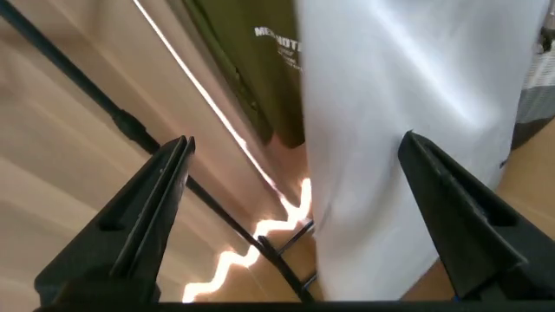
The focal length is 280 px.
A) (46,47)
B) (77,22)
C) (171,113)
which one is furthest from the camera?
(171,113)

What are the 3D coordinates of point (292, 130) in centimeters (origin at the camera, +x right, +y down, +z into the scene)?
(5.3, -7.9, 83.3)

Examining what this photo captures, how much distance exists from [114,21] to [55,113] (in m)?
0.24

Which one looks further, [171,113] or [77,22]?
[171,113]

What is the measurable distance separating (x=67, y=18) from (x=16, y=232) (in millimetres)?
485

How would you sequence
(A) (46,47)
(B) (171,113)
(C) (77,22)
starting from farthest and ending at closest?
(B) (171,113), (C) (77,22), (A) (46,47)

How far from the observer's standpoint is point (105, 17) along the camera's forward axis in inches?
20.61

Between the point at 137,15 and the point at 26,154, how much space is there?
0.36m

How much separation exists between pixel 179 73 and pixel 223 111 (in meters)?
0.16

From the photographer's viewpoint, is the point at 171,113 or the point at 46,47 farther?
the point at 171,113

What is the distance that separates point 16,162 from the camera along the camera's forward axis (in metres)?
0.55

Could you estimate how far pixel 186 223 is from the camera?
951mm

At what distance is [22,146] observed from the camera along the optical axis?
557mm

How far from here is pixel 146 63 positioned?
2.001ft

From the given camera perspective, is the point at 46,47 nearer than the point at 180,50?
Yes

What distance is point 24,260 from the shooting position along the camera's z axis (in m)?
0.65

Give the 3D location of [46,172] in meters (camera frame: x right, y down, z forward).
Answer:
(-0.487, 0.032, 0.594)

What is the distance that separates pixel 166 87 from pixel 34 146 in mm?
291

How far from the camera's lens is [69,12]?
50.5 cm

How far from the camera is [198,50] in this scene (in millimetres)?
633

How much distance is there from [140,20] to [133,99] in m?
0.19

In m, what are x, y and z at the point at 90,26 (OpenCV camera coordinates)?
(-0.349, -0.249, 0.529)

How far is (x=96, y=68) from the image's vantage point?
22.76 inches
